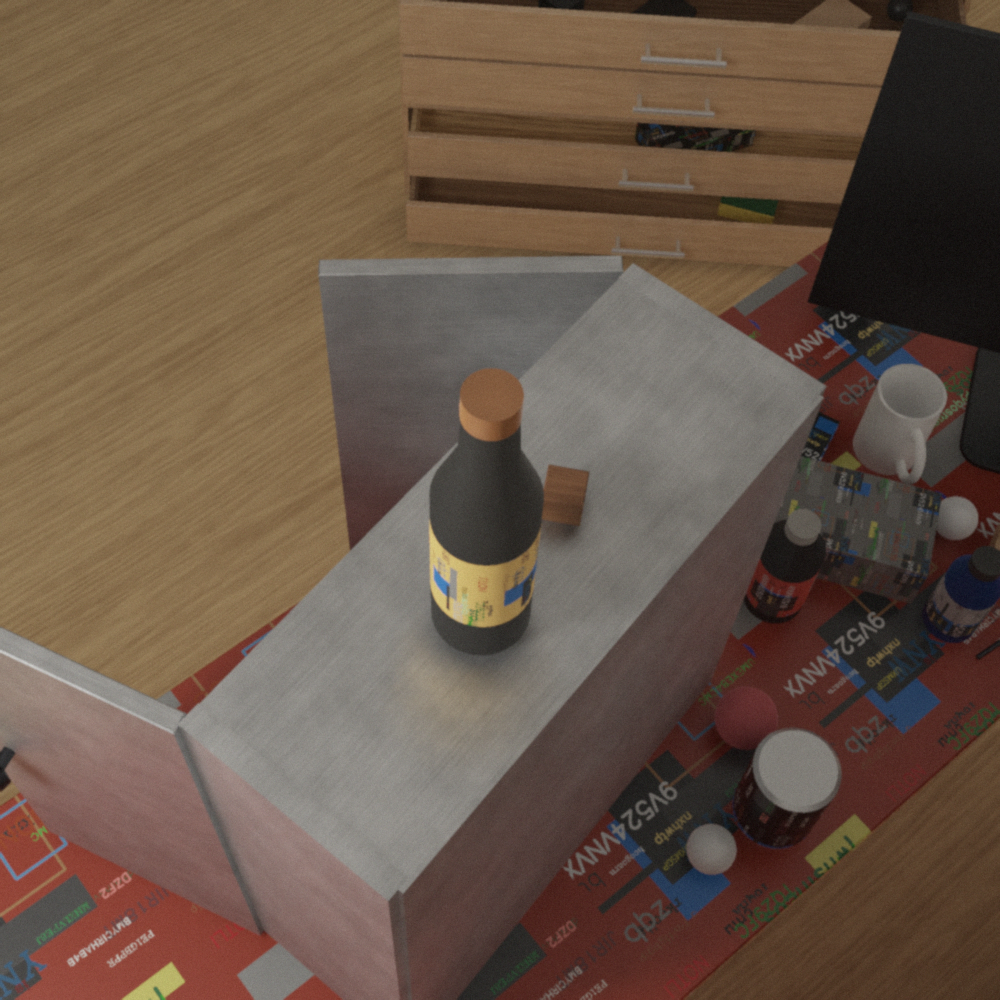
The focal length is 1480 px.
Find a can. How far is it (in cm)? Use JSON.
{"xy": [786, 787], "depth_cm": 122.6}
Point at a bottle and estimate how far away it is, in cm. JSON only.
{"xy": [485, 522], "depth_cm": 74.9}
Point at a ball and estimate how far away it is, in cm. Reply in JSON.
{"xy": [745, 717], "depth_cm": 131.6}
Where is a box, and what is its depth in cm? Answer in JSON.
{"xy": [867, 527], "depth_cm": 140.9}
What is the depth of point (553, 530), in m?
0.92
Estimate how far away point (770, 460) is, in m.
0.95
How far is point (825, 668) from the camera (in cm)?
140.1
